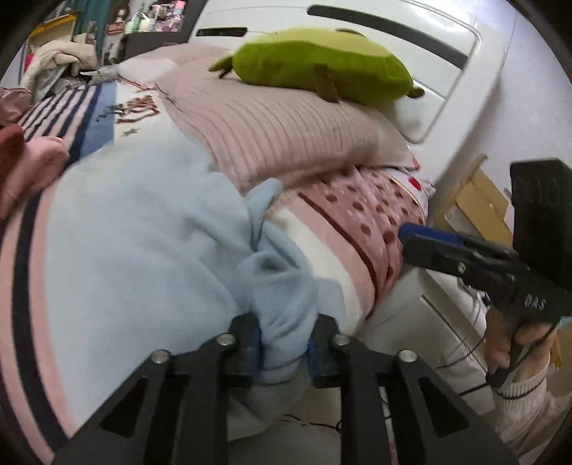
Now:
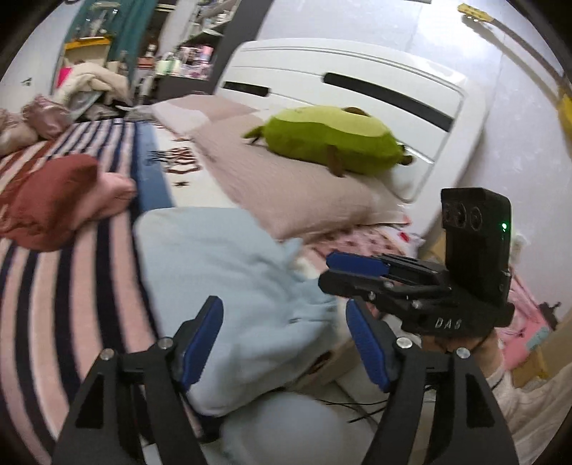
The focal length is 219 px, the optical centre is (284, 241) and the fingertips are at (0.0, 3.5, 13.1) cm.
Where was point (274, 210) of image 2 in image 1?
[241, 144]
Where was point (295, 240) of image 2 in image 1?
[272, 181]
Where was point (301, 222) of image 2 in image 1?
[280, 157]
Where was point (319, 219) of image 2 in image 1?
[307, 153]
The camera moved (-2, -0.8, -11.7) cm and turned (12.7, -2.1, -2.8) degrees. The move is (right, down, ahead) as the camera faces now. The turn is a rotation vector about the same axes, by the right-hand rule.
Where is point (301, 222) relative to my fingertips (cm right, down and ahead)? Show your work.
Match in image 1: (280, 157)
Lens distortion: too large to triangulate
Depth: about 36.0 cm
Right of the camera = (x - centre x) * depth / focal length = (301 - 284) * 36.0 / 219 = 2.8 cm
Down from the camera = (y - centre y) * depth / focal length = (222 - 241) * 36.0 / 219 = -3.1 cm
Offset = (right, down, depth) - fingertips = (2.8, -3.1, 36.0) - (0.0, 3.5, 13.1) = (2.8, -6.6, 22.9) cm
If I closed now, would that point be between the fingertips? no
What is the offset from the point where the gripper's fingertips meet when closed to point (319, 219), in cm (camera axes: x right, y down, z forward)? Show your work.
Match in image 1: (307, 153)
Lens distortion: too large to triangulate
Depth: about 37.7 cm
Right of the camera = (x - centre x) * depth / focal length = (319 - 284) * 37.7 / 219 = 6.0 cm
Down from the camera = (y - centre y) * depth / focal length = (219 - 241) * 37.7 / 219 = -3.8 cm
Offset = (right, down, depth) - fingertips = (6.0, -3.8, 37.7) - (0.0, 3.5, 13.1) = (6.0, -7.3, 24.6) cm
If I closed now, would that point be between the fingertips? no
